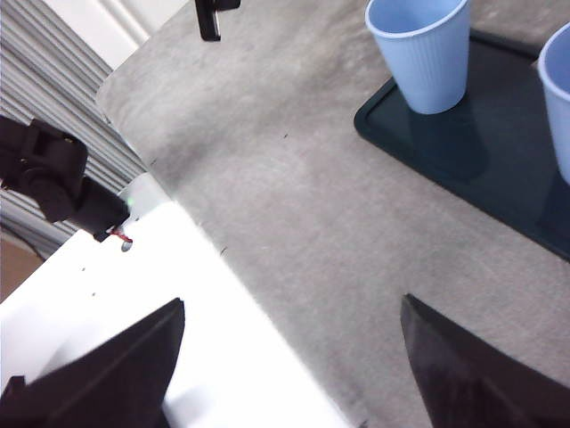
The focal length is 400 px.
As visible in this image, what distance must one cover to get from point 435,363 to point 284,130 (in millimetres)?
417

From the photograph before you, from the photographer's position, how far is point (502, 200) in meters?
0.323

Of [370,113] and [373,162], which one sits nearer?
[373,162]

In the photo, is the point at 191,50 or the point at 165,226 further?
the point at 191,50

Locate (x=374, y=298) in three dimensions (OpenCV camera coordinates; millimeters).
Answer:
(69, 71, 335)

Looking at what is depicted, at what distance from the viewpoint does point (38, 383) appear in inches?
3.02

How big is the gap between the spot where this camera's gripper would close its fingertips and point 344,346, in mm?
222

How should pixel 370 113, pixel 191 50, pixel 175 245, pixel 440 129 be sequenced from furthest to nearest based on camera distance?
pixel 191 50 > pixel 175 245 > pixel 370 113 > pixel 440 129

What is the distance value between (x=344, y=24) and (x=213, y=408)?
0.483 meters

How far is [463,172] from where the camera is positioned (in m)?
0.350

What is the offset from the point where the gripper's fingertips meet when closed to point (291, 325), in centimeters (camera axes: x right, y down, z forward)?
(-0.1, 7.0, 23.3)

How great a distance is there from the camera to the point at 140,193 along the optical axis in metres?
0.555

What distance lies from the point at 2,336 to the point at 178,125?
1.224 feet

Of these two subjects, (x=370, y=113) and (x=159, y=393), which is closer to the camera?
(x=159, y=393)

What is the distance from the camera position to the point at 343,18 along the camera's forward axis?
54.7cm

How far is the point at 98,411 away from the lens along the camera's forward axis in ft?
0.256

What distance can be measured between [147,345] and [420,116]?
0.368 metres

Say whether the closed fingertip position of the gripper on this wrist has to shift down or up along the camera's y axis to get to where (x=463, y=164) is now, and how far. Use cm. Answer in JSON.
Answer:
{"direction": "up", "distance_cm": 7.2}

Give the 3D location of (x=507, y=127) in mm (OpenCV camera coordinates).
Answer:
(188, -74, 353)

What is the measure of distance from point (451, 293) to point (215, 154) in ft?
1.110

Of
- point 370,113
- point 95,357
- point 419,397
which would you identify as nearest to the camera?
point 95,357

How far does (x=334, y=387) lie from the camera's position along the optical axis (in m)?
0.314

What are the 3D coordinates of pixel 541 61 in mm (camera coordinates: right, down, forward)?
(151, -91, 244)

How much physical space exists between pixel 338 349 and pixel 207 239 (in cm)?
20.3

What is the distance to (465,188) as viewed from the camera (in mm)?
342

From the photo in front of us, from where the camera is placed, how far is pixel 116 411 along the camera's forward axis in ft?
0.277

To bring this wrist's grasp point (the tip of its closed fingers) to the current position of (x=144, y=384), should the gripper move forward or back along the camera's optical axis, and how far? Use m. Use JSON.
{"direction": "back", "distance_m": 0.027}
